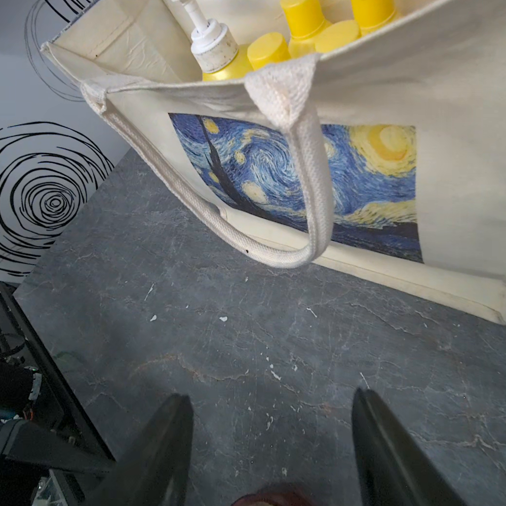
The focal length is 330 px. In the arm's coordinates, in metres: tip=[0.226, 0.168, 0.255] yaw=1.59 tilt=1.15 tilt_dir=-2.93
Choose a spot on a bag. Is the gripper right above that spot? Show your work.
Bag: at (471, 157)
Spot straight below the gripper: (388, 459)
Error right in the picture ≈ 0.089 m
Error up in the picture ≈ 0.108 m
Picture right, in the arm's axes = (cos(yaw), sin(yaw)) = (cos(1.59), sin(1.59)) = (-0.019, 1.000)
Picture up, in the arm's axes = (-sin(yaw), cos(yaw)) = (-1.000, -0.019)
Move = error right × picture right + error up × picture up = 0.089 × (-0.019, 1.000) + 0.108 × (-1.000, -0.019) = (-0.110, 0.087) m
Target = tip + move = (0.226, 0.168) + (-0.110, 0.087) = (0.116, 0.255) m
Distance to move = √((-0.110)² + 0.087²) = 0.140 m
Lined up (within 0.02 m)? 0.140 ≥ 0.02, so no
